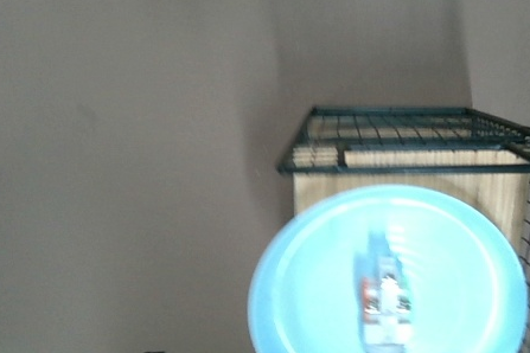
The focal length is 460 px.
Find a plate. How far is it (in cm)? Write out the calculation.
Pixel: (461, 269)
Endpoints: (248, 307), (527, 307)
Size in pixels = 527 - 248 = 279 px
Actual size ~ 18.4 cm
Depth = focal length * actual size / size in pixels = 460 * 18.4 / 279 = 30.3 cm
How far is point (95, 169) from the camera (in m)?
0.461
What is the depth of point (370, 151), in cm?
29.6
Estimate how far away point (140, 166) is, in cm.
45.9
